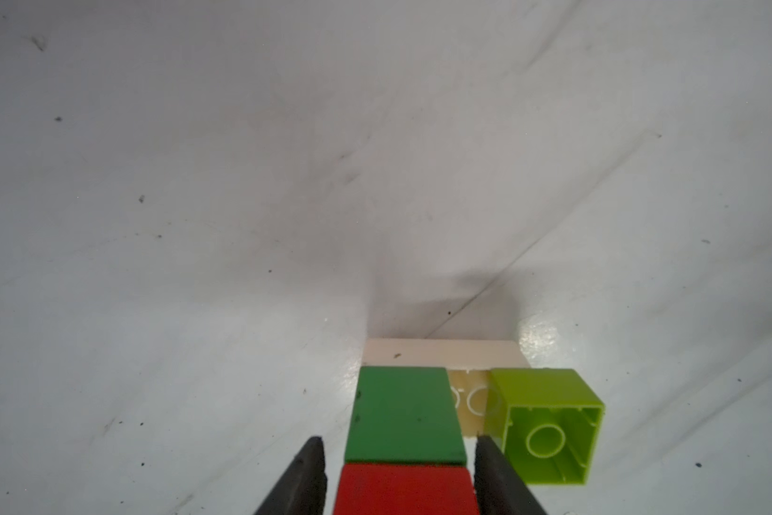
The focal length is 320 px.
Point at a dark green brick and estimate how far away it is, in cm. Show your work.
Position in the image: (404, 417)
Endpoints: (351, 414), (457, 416)
Size in pixels = √((457 - 351)² + (416 - 414)²) = 106 px
True size ≈ 3.0 cm
Distance = focal length · true size / size in pixels = 320 · 3.0 / 106 = 9.1 cm
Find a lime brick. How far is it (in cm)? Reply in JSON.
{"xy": [545, 421], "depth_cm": 9.9}
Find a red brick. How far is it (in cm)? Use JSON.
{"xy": [404, 514], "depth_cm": 6.5}
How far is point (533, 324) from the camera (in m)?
0.134
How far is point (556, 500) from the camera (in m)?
0.165
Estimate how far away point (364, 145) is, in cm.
11.3
